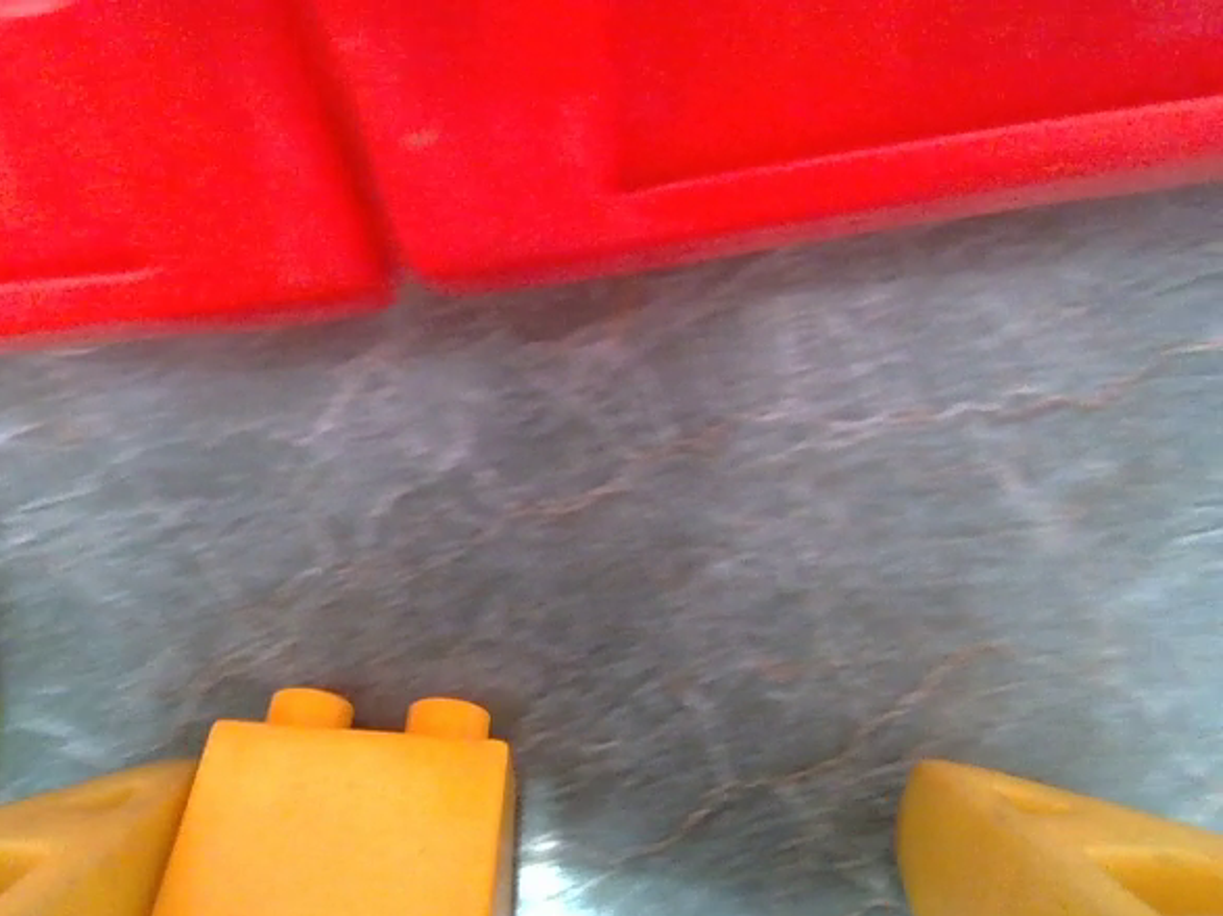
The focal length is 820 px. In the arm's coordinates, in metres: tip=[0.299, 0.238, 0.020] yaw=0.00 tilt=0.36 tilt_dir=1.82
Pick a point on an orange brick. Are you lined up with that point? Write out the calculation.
Orange brick: pixel (337, 856)
Spot straight below the gripper: (569, 785)
Offset right in the picture ~ -0.021 m
Offset up in the picture ~ 0.001 m
Picture right, in the arm's axes = (cos(yaw), sin(yaw)) = (cos(0.00), sin(0.00)) = (1.000, 0.000)
Picture up, in the arm's axes = (-sin(yaw), cos(yaw)) = (0.000, 1.000)
Move = offset right * picture right + offset up * picture up = -0.021 * (1.000, 0.000) + 0.001 * (0.000, 1.000) = (-0.021, 0.001) m
Goal = tip + move = (0.299, 0.238) + (-0.021, 0.001) = (0.278, 0.239) m
Length of the move = sqrt((-0.021)**2 + 0.001**2) = 0.021 m
Lined up (within 0.02 m)? 0.021 >= 0.02, so no
